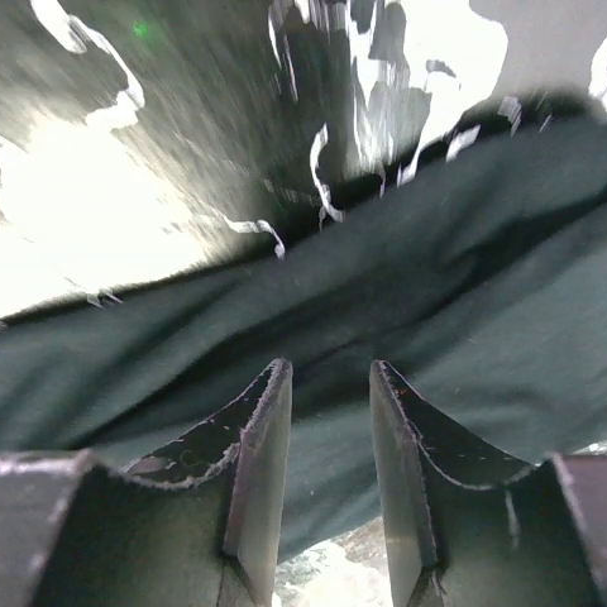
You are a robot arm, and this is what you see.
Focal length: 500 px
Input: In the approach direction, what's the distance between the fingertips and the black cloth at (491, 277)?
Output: ~34mm
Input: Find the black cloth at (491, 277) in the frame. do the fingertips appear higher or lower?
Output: lower
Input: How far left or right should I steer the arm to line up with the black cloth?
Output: right: 54mm
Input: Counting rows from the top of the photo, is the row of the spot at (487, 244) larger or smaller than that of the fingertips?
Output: smaller
